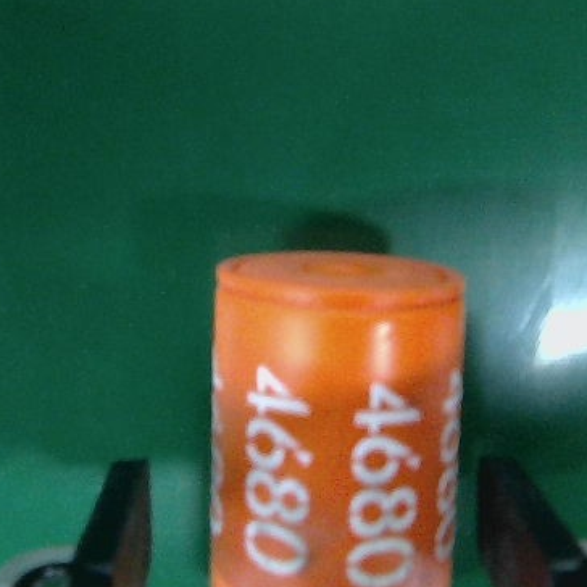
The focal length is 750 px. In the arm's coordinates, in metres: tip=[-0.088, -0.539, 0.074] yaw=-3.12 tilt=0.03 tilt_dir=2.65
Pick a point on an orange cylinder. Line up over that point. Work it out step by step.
Orange cylinder: pixel (339, 426)
Spot straight below the gripper: (319, 485)
Error right in the picture: about 0.000 m
Error up in the picture: about 0.026 m
Picture right, in the arm's axes = (cos(yaw), sin(yaw)) = (cos(-3.12), sin(-3.12)) = (-1.000, -0.022)
Picture up, in the arm's axes = (-sin(yaw), cos(yaw)) = (0.022, -1.000)
Move = error right * picture right + error up * picture up = 0.000 * (-1.000, -0.022) + 0.026 * (0.022, -1.000) = (0.001, -0.026) m
New position = tip + move = (-0.088, -0.539) + (0.001, -0.026) = (-0.087, -0.565) m
Length of the move = sqrt(0.001^2 + (-0.026)^2) = 0.026 m
Lined up already (within 0.02 m)? 0.026 >= 0.02, so no
